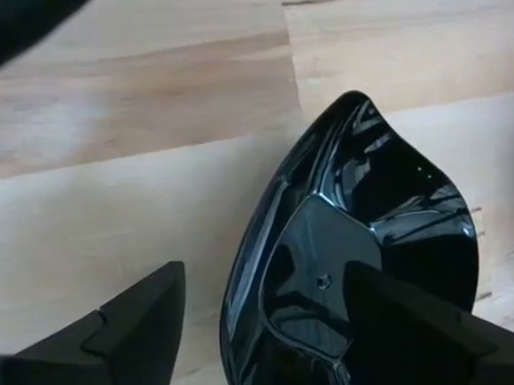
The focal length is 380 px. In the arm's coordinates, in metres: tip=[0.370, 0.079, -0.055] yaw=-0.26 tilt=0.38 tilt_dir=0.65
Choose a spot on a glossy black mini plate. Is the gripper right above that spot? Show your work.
Glossy black mini plate: pixel (362, 204)
Where the gripper would land: (267, 282)
Gap right in the image ≈ 0.023 m
Gap up in the image ≈ 0.022 m
Image right, in the arm's axes = (cos(yaw), sin(yaw)) = (cos(-0.26), sin(-0.26)) = (0.966, -0.257)
Image up, in the arm's axes = (-sin(yaw), cos(yaw)) = (0.257, 0.966)
Move = gap right × image right + gap up × image up = 0.023 × (0.966, -0.257) + 0.022 × (0.257, 0.966) = (0.028, 0.015) m
Target = tip + move = (0.370, 0.079) + (0.028, 0.015) = (0.398, 0.094) m
Length of the move = √(0.028² + 0.015²) = 0.032 m
Lined up (within 0.02 m)? 0.032 ≥ 0.02, so no
